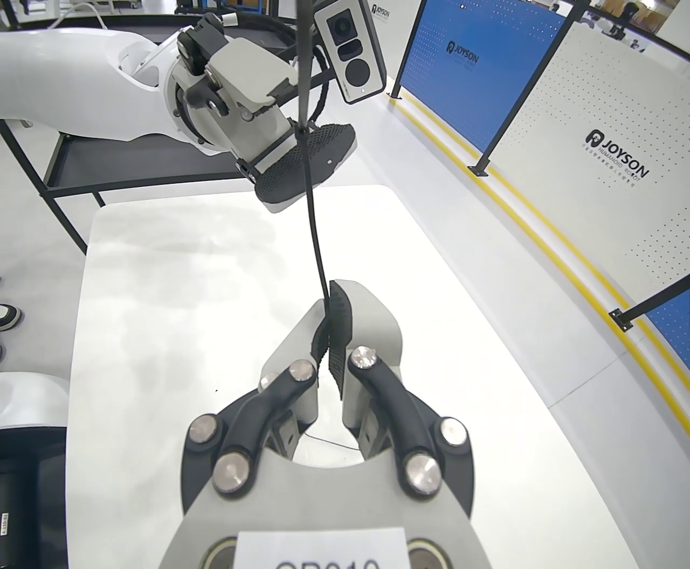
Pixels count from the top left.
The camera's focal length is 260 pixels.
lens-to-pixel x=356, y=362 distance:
87 mm
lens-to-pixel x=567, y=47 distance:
1220 mm
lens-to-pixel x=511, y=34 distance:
1442 mm
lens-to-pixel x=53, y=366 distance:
822 mm
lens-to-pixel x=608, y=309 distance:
1420 mm
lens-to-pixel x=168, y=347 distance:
319 mm
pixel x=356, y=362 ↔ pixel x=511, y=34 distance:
2396 mm
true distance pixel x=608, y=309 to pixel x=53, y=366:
2598 mm
